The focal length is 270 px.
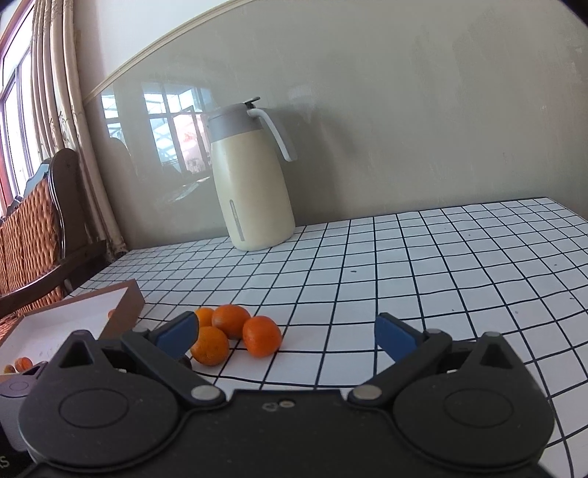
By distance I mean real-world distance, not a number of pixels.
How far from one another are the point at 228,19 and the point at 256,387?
700 millimetres

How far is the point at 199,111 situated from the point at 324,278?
0.493 meters

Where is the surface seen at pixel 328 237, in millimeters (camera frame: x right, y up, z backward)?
(70, 23, -488)

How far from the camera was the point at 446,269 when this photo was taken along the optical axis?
29.8 centimetres

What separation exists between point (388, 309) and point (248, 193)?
310 mm

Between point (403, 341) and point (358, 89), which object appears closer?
point (403, 341)

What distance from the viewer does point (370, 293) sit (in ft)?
0.990

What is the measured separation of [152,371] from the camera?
0.063m

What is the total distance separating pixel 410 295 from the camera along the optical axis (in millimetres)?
277

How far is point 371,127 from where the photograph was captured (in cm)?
48.8

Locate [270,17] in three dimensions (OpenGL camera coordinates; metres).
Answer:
(-0.041, 0.504, -0.434)

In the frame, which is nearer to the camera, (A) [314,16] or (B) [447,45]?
(B) [447,45]

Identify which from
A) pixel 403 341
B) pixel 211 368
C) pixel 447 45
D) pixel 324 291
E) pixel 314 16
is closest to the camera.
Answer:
pixel 403 341

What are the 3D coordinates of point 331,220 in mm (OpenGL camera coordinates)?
(91, 66, -588)

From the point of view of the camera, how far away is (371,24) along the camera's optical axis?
39.2 cm

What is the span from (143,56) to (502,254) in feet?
2.963

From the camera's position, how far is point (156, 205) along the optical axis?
2.326 ft

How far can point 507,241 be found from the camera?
306mm

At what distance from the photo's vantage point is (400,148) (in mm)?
487

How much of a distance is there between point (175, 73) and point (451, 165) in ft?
2.207

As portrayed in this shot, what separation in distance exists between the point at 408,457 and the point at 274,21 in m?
0.666

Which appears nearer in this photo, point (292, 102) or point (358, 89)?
point (358, 89)

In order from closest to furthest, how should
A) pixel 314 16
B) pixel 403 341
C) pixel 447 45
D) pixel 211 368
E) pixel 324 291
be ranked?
pixel 403 341 → pixel 211 368 → pixel 324 291 → pixel 447 45 → pixel 314 16
